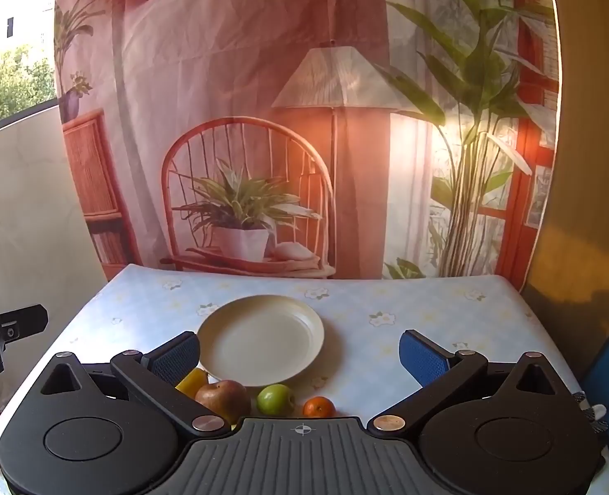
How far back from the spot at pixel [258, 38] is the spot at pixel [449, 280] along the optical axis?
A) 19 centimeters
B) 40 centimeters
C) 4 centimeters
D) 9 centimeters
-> D
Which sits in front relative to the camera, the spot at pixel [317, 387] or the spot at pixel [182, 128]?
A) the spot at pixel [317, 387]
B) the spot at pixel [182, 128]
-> A
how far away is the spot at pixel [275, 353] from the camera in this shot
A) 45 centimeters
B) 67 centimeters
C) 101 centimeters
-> A
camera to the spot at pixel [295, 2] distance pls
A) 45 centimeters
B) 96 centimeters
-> A
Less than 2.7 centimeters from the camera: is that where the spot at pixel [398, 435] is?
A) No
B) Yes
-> A
